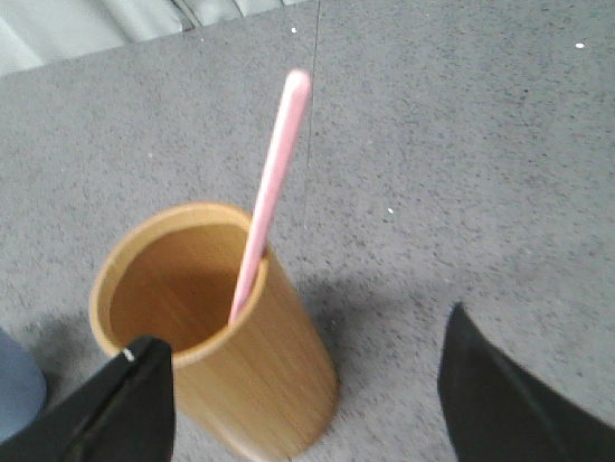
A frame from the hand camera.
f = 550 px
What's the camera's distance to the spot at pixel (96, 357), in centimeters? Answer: Close to 38.6 centimeters.
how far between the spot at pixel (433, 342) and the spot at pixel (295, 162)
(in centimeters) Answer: Roughly 19.3 centimeters.
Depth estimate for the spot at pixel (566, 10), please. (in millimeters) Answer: Maybe 468 millimeters.
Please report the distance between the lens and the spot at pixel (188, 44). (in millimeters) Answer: Somewhere near 612 millimeters.
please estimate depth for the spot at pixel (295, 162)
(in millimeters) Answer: It's roughly 449 millimeters from the lens.
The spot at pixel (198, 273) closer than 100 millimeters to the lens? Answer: no
